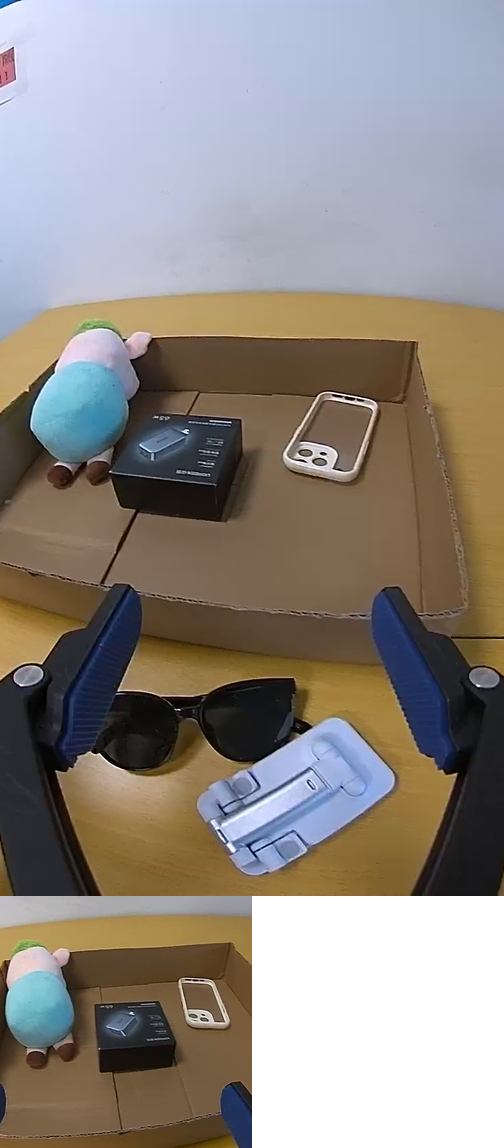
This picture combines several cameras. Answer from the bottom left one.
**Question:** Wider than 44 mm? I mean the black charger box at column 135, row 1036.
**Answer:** Yes.

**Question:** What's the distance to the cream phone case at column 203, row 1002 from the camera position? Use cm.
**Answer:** 47.2 cm.

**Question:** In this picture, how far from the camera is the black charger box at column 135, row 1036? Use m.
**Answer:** 0.359 m.

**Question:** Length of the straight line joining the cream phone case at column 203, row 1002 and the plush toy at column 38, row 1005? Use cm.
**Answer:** 28.3 cm.

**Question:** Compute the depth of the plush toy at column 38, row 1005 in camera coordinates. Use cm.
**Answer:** 35.9 cm.

